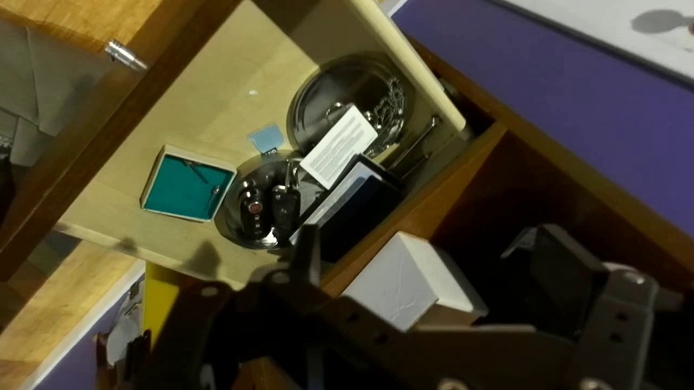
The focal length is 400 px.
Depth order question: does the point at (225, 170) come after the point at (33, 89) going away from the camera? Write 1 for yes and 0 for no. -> 0
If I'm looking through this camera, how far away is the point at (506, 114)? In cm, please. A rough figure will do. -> 36 centimetres.
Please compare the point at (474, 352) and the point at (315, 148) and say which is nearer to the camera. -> The point at (474, 352).
